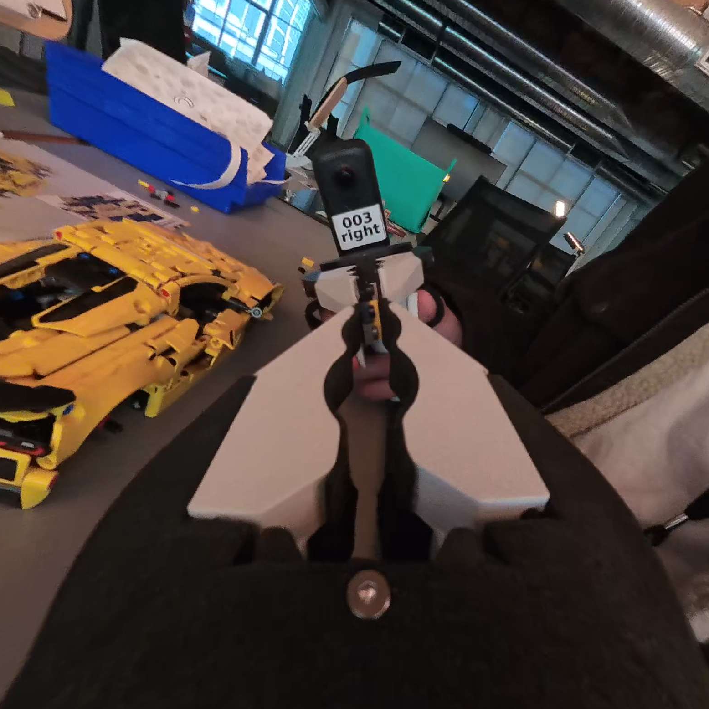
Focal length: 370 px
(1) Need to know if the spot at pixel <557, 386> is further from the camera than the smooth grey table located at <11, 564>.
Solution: yep
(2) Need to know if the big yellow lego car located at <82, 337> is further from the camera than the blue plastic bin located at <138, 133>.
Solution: nope
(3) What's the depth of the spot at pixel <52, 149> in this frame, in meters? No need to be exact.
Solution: 0.46 m
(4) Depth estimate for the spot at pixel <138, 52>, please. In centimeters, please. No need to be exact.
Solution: 58 cm
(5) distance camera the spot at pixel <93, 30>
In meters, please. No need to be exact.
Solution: 2.62 m
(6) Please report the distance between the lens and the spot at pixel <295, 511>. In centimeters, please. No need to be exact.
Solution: 7 cm
